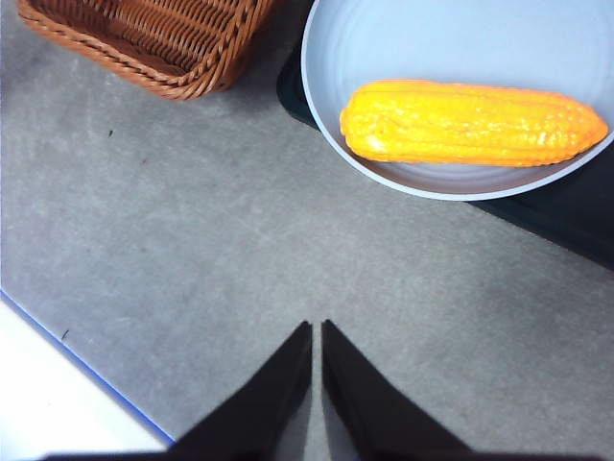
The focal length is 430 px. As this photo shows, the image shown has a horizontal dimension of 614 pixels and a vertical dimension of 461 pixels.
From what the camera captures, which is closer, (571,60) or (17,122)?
(571,60)

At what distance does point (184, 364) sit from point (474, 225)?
212mm

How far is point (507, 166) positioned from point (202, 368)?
0.761 ft

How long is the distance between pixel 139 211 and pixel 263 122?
0.117 m

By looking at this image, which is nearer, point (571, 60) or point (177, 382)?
point (571, 60)

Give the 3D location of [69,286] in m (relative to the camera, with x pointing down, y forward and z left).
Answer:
(0.044, 0.336, 0.189)

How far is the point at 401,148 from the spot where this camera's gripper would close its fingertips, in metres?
0.152

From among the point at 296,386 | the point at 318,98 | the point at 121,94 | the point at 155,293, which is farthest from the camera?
the point at 121,94

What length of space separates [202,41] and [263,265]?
0.178 metres

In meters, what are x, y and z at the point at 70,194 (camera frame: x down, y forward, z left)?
(-0.028, 0.355, 0.199)

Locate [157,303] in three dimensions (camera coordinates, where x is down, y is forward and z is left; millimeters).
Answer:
(54, 312, 113)

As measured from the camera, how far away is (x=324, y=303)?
11.02 inches

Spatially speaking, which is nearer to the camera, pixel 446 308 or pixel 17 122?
pixel 446 308

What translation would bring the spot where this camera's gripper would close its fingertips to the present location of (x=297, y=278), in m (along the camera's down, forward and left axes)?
(0.003, 0.165, 0.012)

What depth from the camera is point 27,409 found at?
32.3 centimetres

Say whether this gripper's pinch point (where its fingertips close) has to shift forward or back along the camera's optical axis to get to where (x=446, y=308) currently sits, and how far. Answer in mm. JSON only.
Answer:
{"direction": "forward", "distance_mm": 137}

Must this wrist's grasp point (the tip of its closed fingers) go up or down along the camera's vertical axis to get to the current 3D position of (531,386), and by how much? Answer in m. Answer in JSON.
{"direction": "down", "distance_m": 0.057}

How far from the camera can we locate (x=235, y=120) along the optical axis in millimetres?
328

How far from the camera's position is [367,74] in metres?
0.297

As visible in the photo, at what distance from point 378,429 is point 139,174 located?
0.317 m

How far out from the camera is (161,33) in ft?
1.128

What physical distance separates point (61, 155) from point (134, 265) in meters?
0.126

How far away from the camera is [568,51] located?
0.267 meters

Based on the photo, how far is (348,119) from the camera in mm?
257

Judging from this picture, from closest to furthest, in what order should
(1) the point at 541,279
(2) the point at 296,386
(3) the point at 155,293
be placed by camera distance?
(2) the point at 296,386 < (1) the point at 541,279 < (3) the point at 155,293

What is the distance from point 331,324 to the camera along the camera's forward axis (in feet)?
0.382

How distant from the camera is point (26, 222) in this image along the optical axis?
361 millimetres
